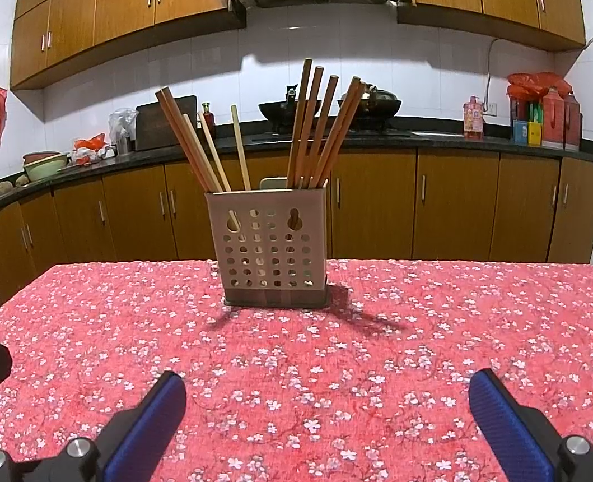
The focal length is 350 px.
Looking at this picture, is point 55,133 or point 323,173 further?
point 55,133

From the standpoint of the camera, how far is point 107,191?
1561mm

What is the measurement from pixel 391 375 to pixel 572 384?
0.608 ft

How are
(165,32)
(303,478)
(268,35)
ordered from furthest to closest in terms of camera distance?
(268,35), (165,32), (303,478)

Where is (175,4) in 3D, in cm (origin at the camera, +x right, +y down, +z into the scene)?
(-66.0, -125.7, 142.2)

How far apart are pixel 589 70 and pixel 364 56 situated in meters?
1.414

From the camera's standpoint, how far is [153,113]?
6.337ft

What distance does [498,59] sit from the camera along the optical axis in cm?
170.4

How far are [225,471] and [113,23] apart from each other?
2131 mm

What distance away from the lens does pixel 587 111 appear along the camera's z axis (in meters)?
1.410

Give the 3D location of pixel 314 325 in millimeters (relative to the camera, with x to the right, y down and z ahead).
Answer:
(19, 93, 374)

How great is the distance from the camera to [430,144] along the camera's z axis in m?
1.406

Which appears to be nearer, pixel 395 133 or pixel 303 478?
pixel 303 478

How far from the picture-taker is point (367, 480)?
186mm

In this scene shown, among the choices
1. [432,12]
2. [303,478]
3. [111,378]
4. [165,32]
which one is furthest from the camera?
[165,32]

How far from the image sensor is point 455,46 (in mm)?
1717

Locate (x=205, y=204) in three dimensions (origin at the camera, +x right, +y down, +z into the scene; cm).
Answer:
(-42.2, -17.2, 156.1)

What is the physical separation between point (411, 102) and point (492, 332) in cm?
185.3

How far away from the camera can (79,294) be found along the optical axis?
1.572 feet

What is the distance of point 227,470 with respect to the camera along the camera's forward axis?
200 millimetres

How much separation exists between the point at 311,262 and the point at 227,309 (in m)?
0.124

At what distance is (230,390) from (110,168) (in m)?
1.606

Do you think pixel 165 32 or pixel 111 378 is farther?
pixel 165 32
